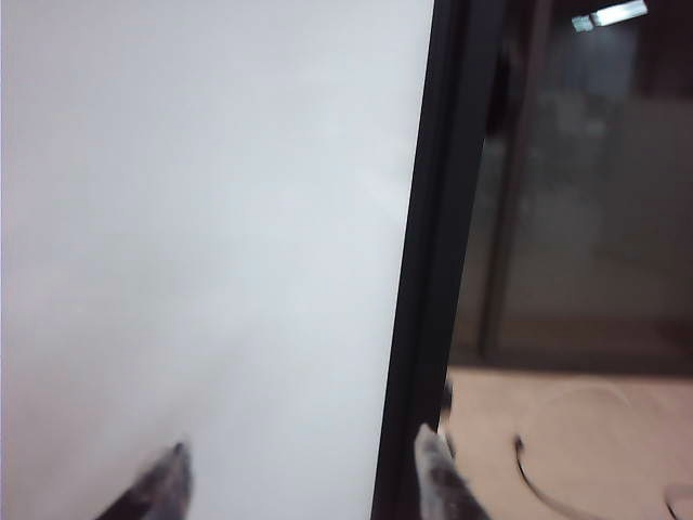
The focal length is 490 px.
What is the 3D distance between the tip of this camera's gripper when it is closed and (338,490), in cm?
32.5

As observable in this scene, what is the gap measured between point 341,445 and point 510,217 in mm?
1954

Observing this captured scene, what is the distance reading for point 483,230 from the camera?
218.1 cm

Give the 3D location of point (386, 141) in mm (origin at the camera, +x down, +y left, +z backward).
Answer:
(-75, -21, -313)

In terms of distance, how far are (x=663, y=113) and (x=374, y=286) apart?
2.19m

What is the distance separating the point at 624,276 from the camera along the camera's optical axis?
2285mm

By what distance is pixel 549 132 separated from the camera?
6.717 ft

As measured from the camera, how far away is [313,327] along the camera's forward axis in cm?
34.8

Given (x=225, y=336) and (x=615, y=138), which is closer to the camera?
(x=225, y=336)

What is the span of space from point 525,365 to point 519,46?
142.9 centimetres

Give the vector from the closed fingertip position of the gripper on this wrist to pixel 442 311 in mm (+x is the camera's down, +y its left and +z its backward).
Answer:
(-2, -68, -229)

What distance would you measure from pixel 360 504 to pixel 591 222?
2.12 metres

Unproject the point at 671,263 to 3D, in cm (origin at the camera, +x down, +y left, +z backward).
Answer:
(2.4, -146.2, -226.6)

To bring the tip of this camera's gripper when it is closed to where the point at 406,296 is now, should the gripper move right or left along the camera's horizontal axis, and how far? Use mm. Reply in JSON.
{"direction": "right", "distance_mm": 46}

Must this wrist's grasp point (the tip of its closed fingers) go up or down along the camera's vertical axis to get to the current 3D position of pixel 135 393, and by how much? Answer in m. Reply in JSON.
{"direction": "down", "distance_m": 0.059}

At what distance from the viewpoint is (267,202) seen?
321 millimetres

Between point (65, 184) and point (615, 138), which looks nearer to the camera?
point (65, 184)

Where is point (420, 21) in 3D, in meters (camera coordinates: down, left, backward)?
(-0.141, -0.040, -0.294)

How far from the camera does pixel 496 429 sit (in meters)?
1.91

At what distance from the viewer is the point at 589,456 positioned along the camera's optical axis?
179.8 cm

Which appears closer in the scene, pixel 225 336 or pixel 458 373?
pixel 225 336

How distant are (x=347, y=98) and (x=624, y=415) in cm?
224.1

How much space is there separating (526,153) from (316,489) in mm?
1956

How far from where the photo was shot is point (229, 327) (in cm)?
34.4

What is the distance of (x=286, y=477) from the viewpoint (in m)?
0.38
